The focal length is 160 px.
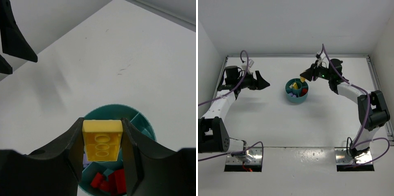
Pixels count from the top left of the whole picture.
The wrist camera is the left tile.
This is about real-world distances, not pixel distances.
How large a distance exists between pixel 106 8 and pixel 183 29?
1.136 ft

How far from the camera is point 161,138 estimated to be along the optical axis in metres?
0.314

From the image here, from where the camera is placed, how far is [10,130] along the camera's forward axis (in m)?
0.494

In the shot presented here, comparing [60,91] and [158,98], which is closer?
[158,98]

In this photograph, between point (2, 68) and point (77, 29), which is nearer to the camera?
point (2, 68)

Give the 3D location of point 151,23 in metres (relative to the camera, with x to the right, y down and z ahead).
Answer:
(0.172, -0.239, 0.504)

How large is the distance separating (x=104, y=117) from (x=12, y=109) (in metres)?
0.375

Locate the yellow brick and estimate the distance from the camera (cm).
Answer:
(102, 145), 13.6 cm

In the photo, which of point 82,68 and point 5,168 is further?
point 82,68

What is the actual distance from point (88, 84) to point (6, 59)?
0.451m

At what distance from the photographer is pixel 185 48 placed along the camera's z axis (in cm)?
40.4

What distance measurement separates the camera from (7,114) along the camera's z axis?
21.20 inches

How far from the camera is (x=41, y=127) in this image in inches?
17.86

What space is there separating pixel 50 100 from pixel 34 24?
1.253ft

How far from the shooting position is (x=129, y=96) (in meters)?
0.395

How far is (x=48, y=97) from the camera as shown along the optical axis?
0.507 metres

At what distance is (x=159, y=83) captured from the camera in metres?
0.381

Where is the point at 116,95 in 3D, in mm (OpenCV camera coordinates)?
(48, -8, 412)
